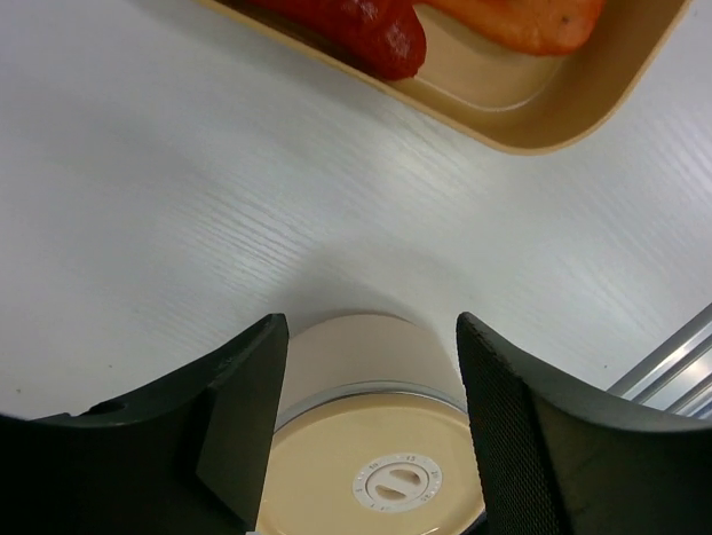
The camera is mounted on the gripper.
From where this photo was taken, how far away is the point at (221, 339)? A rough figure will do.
24 centimetres

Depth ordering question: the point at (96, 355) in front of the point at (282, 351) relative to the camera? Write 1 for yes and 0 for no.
0

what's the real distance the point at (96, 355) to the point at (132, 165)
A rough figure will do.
11 centimetres

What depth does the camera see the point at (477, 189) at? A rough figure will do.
21 centimetres

